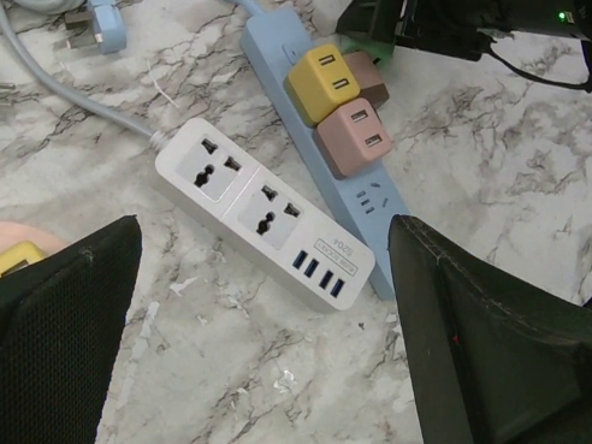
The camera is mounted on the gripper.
which way does the white power strip move in the image to get to the pink adapter at (354, 135), up or down? Return JSON. Answer: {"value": "up"}
Horizontally in the image, is the pink adapter at (354, 135) on the left or the right of the white power strip? Return JSON. Answer: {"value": "right"}
What should the robot do to move the pink adapter at (354, 135) to where the yellow adapter at (321, 83) is? Give the distances along the camera's left/right, up/down and forward/back. Measure in inches. Count right and up and forward as positive. Return JSON. Answer: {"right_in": -0.8, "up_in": 1.3, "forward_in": 0.2}
